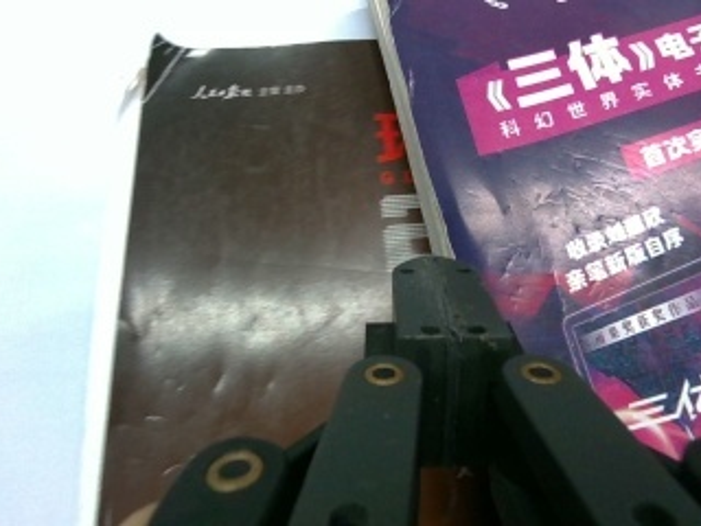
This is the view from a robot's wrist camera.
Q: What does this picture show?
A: A black robot gripper is positioned over two overlapping publications with Chinese text on their covers, lying on a pale surface.
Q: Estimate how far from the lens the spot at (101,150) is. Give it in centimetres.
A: Roughly 15.1 cm
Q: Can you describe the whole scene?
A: Two glossy publications with Chinese writing lie on a white or pale blue surface, one dark brown and the other purple with pink banners. The purple one partly overlaps the brown one. A black gripper with brass-colored rings at its joints reaches in from the bottom.
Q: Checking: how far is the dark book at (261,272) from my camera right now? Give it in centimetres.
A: Roughly 12.3 cm
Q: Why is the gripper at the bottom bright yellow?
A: It isn't yellow; it's black.
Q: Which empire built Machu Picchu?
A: The Inca Empire
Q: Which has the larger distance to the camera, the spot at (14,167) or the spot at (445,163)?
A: The spot at (14,167)
